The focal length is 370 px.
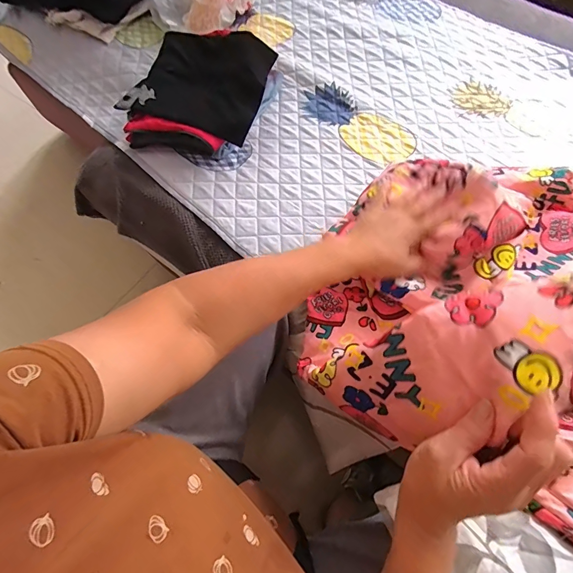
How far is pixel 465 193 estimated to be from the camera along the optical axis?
484 mm

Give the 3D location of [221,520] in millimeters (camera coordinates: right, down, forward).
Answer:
(-52, 188, 294)

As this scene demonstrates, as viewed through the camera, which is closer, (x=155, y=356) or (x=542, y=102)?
(x=155, y=356)

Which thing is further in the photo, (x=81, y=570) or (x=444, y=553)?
(x=444, y=553)

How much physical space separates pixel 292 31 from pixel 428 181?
23.10 inches

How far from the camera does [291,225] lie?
24.79 inches

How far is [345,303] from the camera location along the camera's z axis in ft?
1.720

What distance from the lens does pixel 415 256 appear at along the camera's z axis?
1.605ft

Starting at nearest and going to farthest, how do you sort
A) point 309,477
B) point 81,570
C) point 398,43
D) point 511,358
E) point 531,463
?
point 81,570 → point 531,463 → point 511,358 → point 398,43 → point 309,477

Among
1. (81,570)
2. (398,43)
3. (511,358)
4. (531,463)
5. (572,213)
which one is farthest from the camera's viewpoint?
(398,43)

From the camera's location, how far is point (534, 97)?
0.750m

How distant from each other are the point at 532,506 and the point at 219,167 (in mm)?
659

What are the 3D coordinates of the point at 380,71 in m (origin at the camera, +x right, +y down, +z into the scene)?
(0.203, -0.464, 0.796)

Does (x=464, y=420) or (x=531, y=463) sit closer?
(x=531, y=463)

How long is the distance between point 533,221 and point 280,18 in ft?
2.457

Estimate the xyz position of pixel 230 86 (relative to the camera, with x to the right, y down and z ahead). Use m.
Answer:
(-0.102, -0.368, 0.677)

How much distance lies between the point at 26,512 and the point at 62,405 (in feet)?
0.178

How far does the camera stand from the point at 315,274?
403 millimetres

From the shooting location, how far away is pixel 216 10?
797mm

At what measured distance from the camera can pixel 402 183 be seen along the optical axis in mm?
538

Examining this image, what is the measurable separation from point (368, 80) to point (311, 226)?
0.391m

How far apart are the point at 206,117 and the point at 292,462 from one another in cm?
109.4

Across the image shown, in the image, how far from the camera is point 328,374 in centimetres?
39.8
